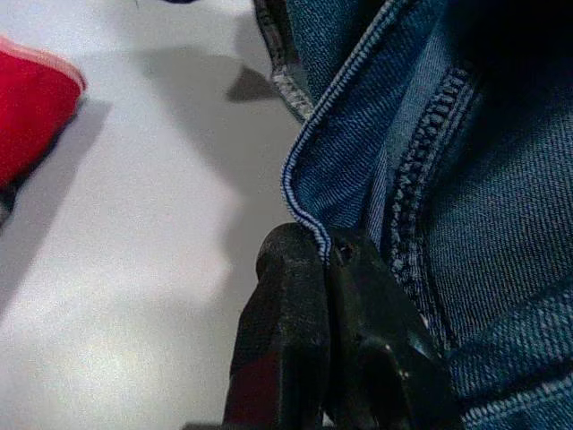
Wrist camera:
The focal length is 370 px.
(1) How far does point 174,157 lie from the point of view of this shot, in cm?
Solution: ~16.1 cm
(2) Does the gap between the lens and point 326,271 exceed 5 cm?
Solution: Yes
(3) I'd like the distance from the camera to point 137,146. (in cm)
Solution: ~16.6 cm
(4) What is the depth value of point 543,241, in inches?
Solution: ~3.4 in
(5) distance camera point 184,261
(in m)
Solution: ~0.137 m
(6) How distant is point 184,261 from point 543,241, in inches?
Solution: ~4.4 in
